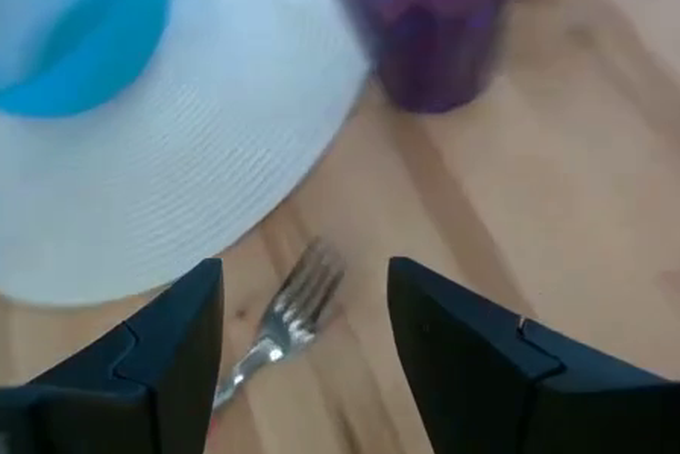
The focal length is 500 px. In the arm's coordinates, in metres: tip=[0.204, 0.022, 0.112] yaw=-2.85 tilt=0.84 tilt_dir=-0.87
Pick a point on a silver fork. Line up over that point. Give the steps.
Silver fork: pixel (293, 318)
Spot straight below the gripper: (407, 340)
Offset right in the image ~ -0.052 m
Offset up in the image ~ 0.012 m
Image right, in the arm's axes = (cos(yaw), sin(yaw)) = (cos(-2.85), sin(-2.85)) = (-0.958, -0.287)
Image up, in the arm's axes = (-sin(yaw), cos(yaw)) = (0.287, -0.958)
Move = offset right * image right + offset up * image up = -0.052 * (-0.958, -0.287) + 0.012 * (0.287, -0.958) = (0.053, 0.003) m
Target = tip + move = (0.204, 0.022) + (0.053, 0.003) = (0.257, 0.025) m
Distance to move = sqrt(0.053**2 + 0.003**2) = 0.053 m
Lined up before moving (within 0.02 m)? 0.053 >= 0.02, so no
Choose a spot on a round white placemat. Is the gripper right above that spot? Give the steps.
Round white placemat: pixel (81, 204)
Spot straight below the gripper: (407, 340)
Offset right in the image ~ -0.189 m
Offset up in the image ~ 0.089 m
Image right, in the arm's axes = (cos(yaw), sin(yaw)) = (cos(-2.85), sin(-2.85)) = (-0.958, -0.287)
Image up, in the arm's axes = (-sin(yaw), cos(yaw)) = (0.287, -0.958)
Move = offset right * image right + offset up * image up = -0.189 * (-0.958, -0.287) + 0.089 * (0.287, -0.958) = (0.207, -0.031) m
Target = tip + move = (0.204, 0.022) + (0.207, -0.031) = (0.411, -0.009) m
Distance to move = sqrt(0.207**2 + (-0.031)**2) = 0.209 m
Lined up (within 0.02 m)? 0.209 >= 0.02, so no
